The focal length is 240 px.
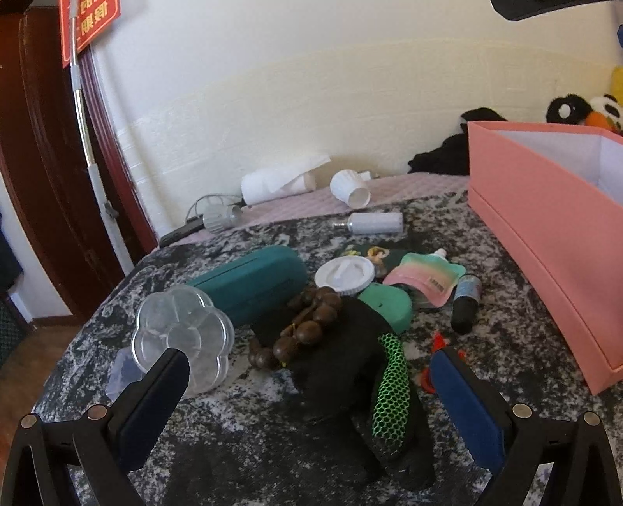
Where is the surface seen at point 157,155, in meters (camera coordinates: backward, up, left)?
(-0.656, 0.318, 0.446)

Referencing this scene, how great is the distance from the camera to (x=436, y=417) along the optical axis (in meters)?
0.149

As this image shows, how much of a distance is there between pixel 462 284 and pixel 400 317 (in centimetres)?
7.0

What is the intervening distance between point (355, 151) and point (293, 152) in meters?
0.155

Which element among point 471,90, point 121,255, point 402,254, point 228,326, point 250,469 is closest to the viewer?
point 250,469

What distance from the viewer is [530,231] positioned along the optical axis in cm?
18.7

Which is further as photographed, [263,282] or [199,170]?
[199,170]

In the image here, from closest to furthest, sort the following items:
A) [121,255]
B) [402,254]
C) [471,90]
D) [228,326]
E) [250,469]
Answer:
[250,469]
[228,326]
[402,254]
[471,90]
[121,255]

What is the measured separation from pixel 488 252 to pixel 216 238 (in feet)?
1.439

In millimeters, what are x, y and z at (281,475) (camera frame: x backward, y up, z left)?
(-140, -151, 17)

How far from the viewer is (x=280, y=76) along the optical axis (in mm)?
515

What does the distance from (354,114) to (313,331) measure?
54.2 centimetres

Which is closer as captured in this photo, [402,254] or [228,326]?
[228,326]

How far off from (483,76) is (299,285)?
2.195 feet

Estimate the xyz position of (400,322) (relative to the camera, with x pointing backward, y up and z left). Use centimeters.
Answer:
(-21.8, -5.4, -8.3)

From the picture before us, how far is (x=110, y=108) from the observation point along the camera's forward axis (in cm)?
56.9

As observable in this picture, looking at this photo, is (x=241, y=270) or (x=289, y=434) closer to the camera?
(x=289, y=434)

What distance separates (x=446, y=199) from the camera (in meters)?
0.361

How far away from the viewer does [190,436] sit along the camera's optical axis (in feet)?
0.576

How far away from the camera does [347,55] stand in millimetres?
465

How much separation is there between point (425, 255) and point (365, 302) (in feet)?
0.299

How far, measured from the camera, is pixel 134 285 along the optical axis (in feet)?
1.379

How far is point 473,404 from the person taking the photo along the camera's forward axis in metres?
0.066
